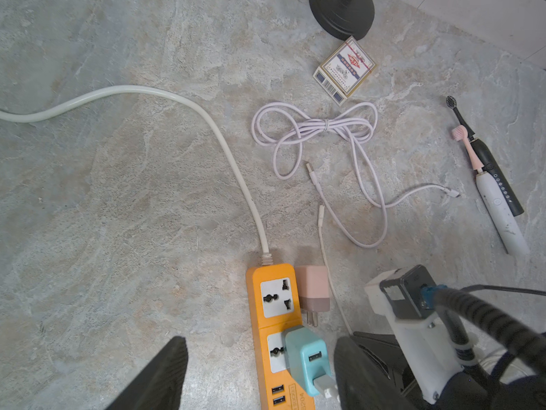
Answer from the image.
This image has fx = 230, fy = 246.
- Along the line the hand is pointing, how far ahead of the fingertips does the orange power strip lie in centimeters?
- 12.2 cm
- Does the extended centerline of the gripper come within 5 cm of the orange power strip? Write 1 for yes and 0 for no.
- 0
